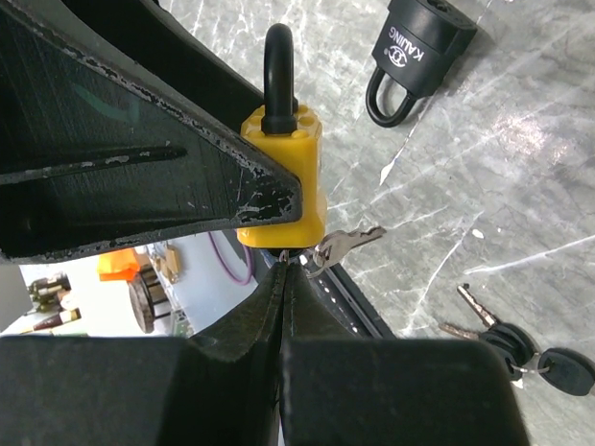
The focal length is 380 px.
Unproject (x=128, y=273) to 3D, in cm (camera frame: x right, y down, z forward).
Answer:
(-103.5, 31.1, 230.6)

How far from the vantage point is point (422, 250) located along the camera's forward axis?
29.7cm

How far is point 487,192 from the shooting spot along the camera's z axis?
0.243 m

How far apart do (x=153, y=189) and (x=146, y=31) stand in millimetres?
67

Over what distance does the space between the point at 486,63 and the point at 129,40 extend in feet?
0.654

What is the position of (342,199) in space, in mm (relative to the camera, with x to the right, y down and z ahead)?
(42, -23, 358)

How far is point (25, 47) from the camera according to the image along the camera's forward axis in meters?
0.087

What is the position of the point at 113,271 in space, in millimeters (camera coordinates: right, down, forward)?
(-1115, 297, 2287)

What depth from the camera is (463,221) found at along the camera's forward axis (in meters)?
0.262

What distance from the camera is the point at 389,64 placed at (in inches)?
9.85

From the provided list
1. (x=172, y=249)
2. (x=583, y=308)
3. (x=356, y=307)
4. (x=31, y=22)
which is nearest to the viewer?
(x=31, y=22)

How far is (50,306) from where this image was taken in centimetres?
244.1

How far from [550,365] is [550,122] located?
0.147 m

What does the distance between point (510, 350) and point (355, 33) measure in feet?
0.844

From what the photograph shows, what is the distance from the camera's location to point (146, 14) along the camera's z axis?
130 millimetres

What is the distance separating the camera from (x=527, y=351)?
240 millimetres

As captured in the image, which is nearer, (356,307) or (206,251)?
(356,307)

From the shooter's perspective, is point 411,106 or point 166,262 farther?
point 166,262

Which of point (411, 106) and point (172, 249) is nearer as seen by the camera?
point (411, 106)

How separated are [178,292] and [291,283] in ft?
2.686

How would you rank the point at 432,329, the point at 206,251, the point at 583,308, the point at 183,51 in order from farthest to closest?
the point at 206,251
the point at 432,329
the point at 583,308
the point at 183,51

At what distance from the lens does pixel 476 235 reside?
0.842 feet

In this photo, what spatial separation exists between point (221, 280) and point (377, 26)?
0.477 m
